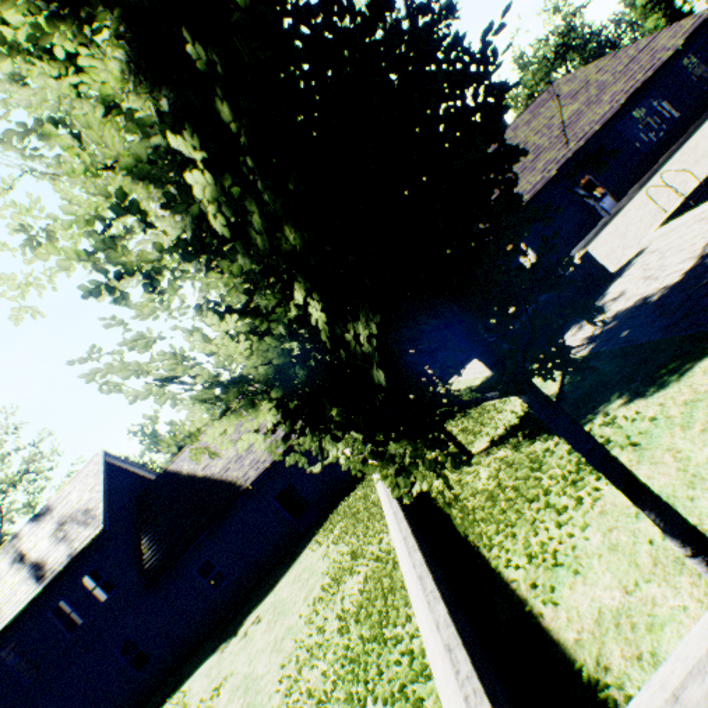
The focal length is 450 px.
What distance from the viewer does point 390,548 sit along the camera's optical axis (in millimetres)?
9527

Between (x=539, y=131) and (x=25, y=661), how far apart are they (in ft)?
127

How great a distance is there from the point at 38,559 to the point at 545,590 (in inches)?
1052

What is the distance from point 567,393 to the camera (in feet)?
28.2

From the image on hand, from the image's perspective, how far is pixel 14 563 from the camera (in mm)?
23958

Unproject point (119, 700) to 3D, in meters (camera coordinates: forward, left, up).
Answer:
(20.63, 10.83, -16.00)

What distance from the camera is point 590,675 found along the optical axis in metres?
3.57

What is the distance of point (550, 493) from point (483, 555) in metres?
1.28

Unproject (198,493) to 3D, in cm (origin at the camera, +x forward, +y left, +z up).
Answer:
(2321, 804, -726)

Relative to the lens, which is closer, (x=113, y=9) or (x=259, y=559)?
(x=113, y=9)

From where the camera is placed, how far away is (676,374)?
6.00 metres

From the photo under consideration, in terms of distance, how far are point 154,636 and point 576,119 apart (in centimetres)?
3445

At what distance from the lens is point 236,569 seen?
2124cm

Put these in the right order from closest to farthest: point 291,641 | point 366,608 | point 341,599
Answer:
point 366,608 → point 341,599 → point 291,641

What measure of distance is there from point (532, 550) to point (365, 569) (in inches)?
217

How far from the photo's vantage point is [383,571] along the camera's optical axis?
8770mm

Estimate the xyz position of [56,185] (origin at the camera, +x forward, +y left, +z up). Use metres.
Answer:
(2.59, 1.71, 0.97)

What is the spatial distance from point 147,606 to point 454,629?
22102 millimetres

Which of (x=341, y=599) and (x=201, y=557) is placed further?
(x=201, y=557)

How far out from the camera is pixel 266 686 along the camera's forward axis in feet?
30.4

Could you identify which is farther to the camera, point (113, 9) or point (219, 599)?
point (219, 599)

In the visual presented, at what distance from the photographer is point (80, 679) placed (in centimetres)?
2069

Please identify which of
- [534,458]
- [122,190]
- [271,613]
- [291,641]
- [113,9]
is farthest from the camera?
[271,613]
